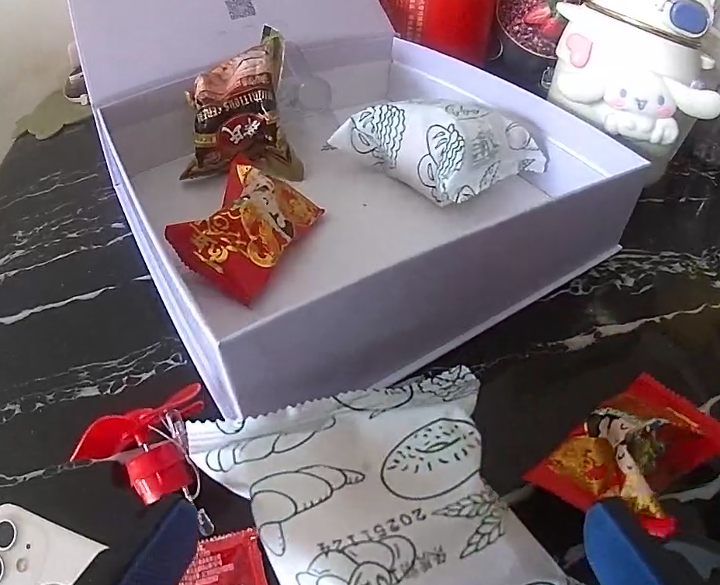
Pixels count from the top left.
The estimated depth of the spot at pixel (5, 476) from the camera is 14.1 cm.
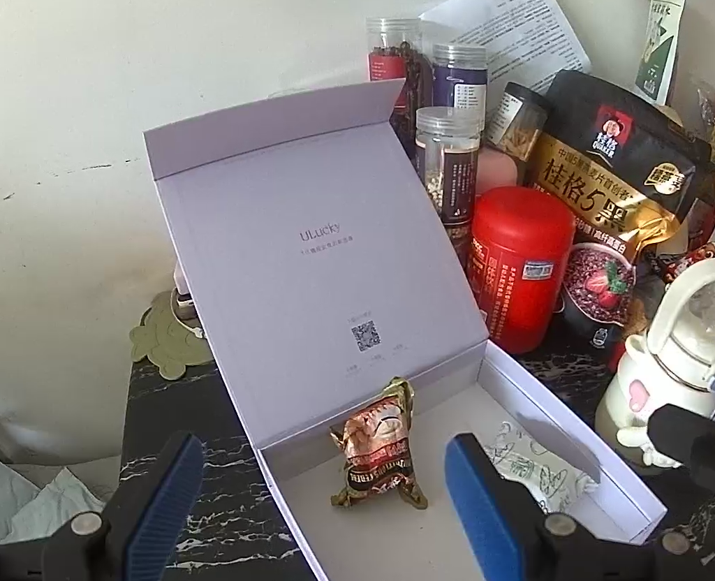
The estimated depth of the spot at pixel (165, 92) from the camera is 39.9 cm.
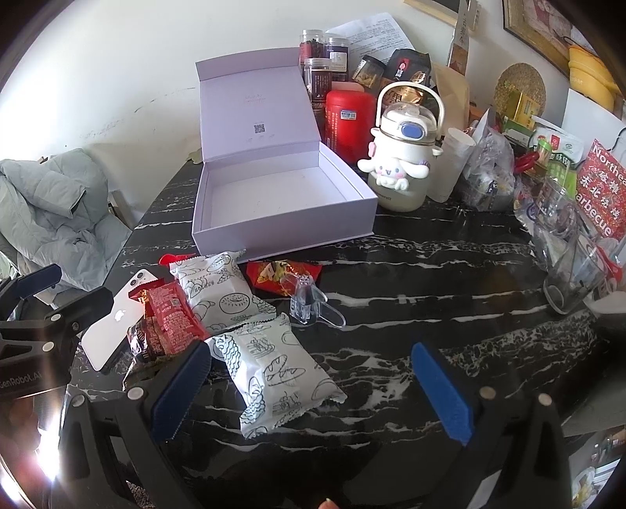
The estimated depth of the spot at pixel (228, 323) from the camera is 21.2 cm.
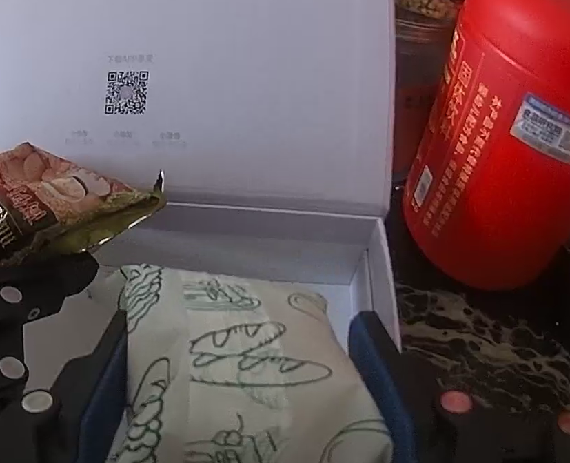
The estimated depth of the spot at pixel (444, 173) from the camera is 18.6 cm.
